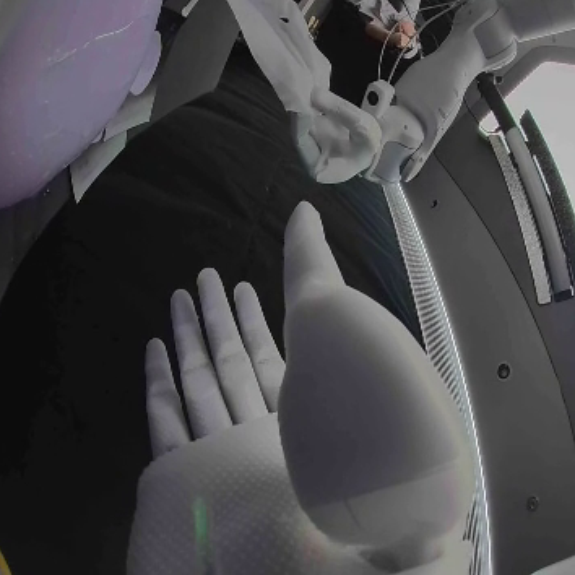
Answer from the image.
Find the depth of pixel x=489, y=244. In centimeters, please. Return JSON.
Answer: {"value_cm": 119.9}
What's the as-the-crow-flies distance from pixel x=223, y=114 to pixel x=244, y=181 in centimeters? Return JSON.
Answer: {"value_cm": 46.5}
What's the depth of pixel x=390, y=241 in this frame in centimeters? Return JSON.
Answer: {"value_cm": 170.3}
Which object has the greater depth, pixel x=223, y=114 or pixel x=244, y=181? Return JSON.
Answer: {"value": "pixel x=223, y=114"}
